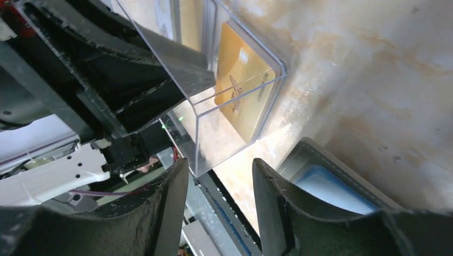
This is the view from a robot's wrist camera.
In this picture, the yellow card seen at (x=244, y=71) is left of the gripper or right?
From what I can see, right.
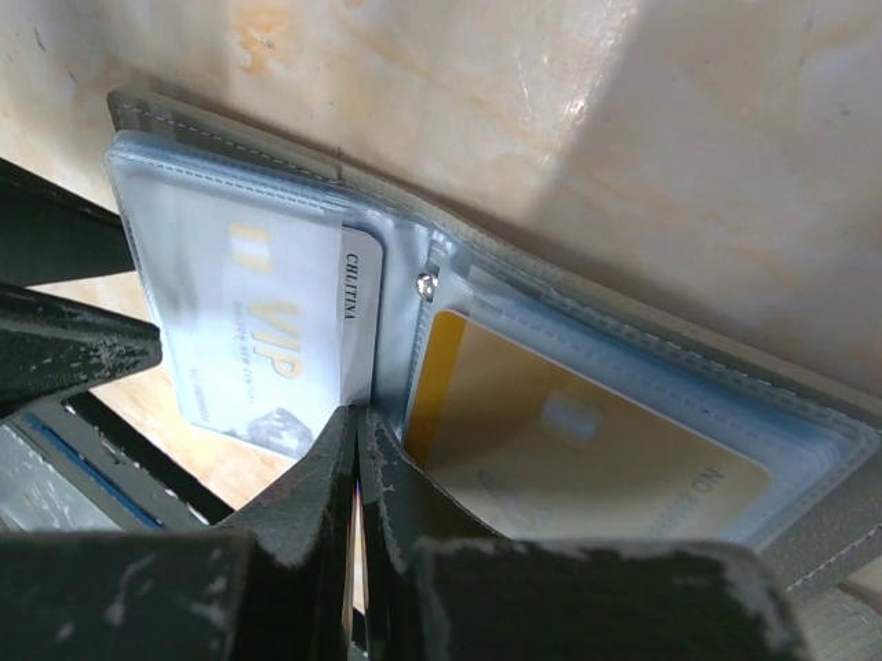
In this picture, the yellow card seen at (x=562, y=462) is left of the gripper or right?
From what I can see, right.
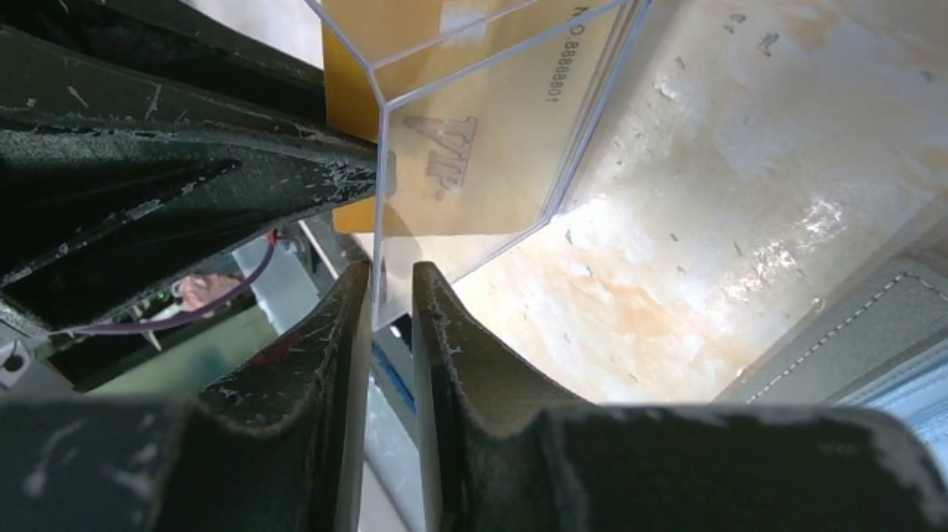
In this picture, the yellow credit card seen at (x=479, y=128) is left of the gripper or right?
From what I can see, right.
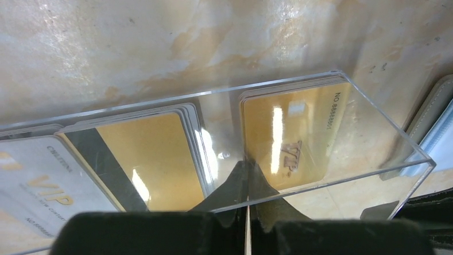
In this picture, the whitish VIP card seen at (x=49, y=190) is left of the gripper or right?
From what I can see, left.
